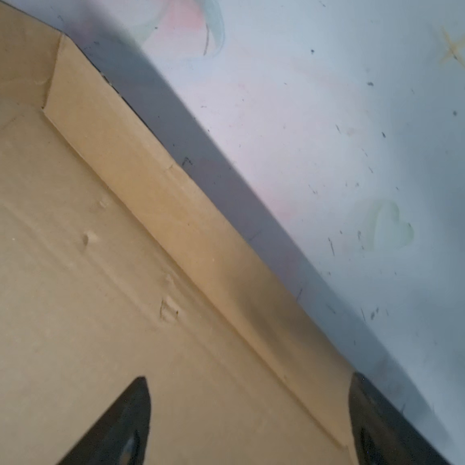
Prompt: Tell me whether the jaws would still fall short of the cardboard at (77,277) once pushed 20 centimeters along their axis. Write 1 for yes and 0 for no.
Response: 0

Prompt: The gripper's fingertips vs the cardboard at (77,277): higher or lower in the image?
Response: lower

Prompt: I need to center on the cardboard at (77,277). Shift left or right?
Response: left

